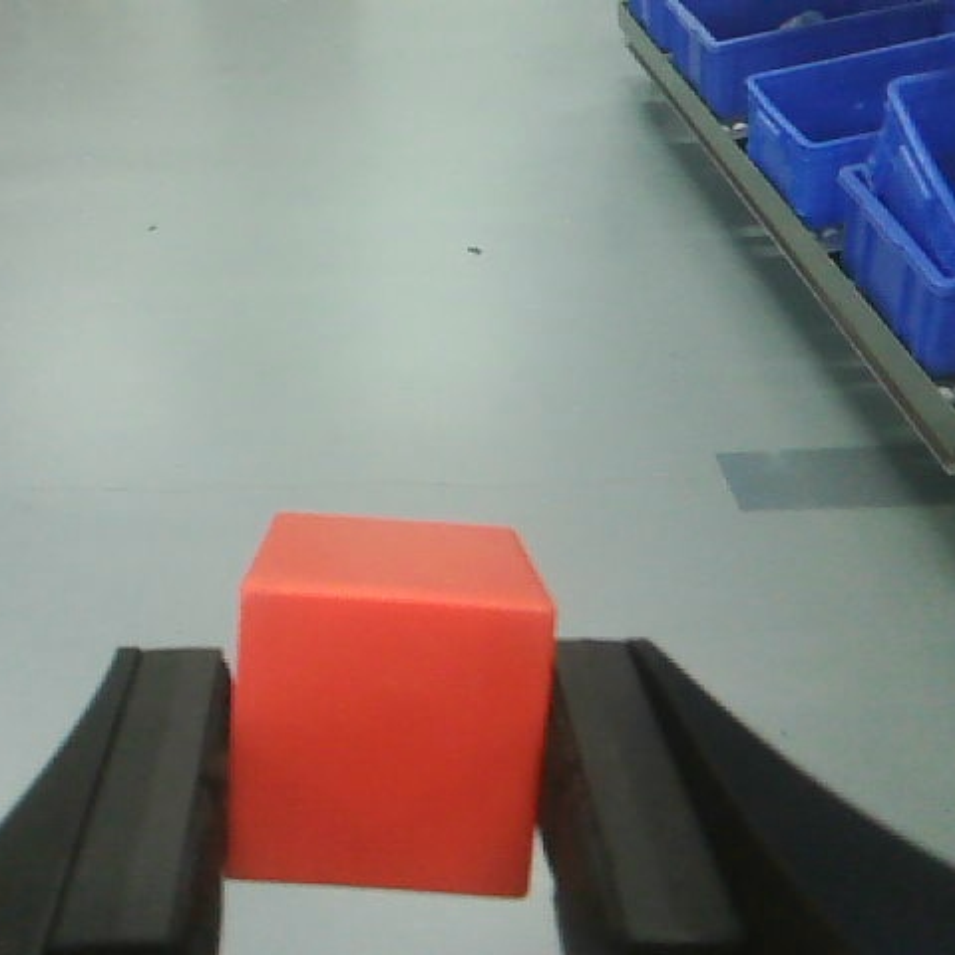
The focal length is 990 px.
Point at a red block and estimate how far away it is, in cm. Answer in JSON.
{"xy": [392, 697], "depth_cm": 11.6}
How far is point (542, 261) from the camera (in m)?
2.124
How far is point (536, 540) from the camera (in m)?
1.400
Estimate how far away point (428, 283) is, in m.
2.067
